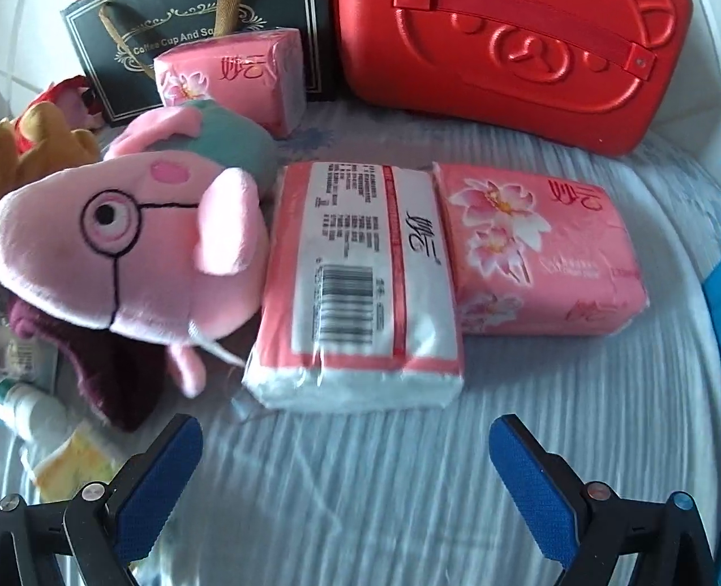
Determine whether the red case at (512, 35) is positioned farther from the camera than the pink pig plush at (126, 244). Format: JSON
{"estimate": true}
Need the camera-distance difference: pixel (323, 271) minus pixel (77, 214). (Unit: metres) Format: JSON
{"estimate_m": 0.044}
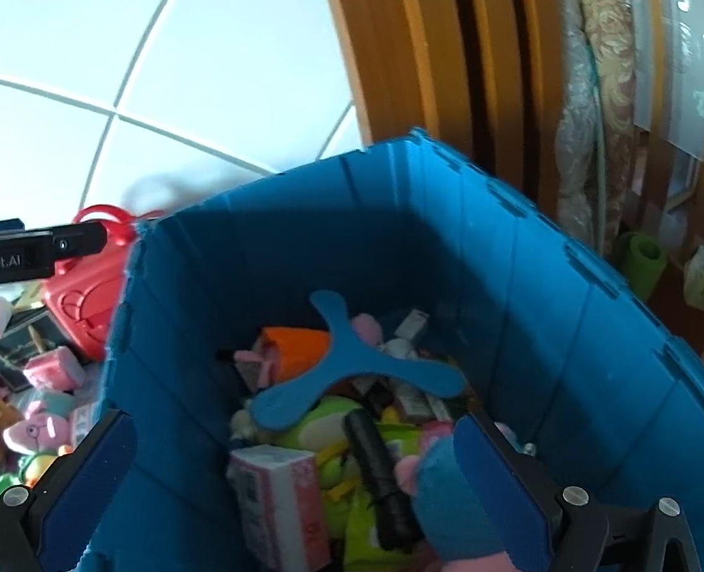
Determine whether pixel (308, 509) is positioned farther from the camera than pixel (481, 10). Format: JSON
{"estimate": false}
